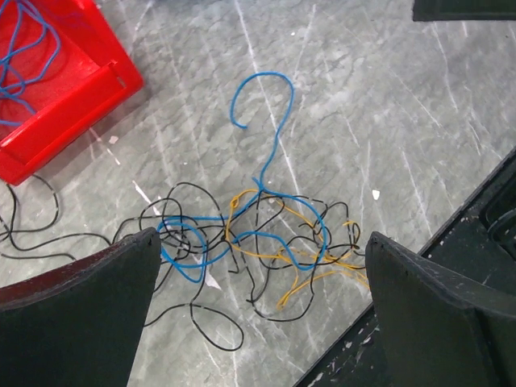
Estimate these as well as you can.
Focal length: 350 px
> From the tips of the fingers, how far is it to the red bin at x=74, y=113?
18.3cm
